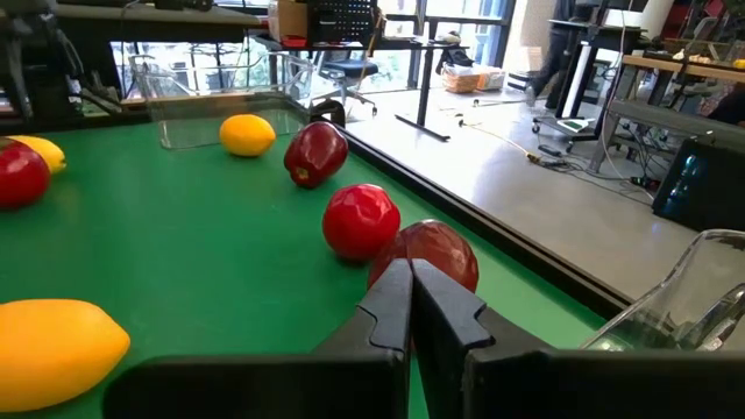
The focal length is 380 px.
can u tell if the bright red tomato-like fruit @ (25,170) is left or right of gripper
left
Determine if the end effector, advanced 30 cm along its pointing direction, would still be short of the bright red tomato-like fruit @ (25,170). Answer yes or no.
No.
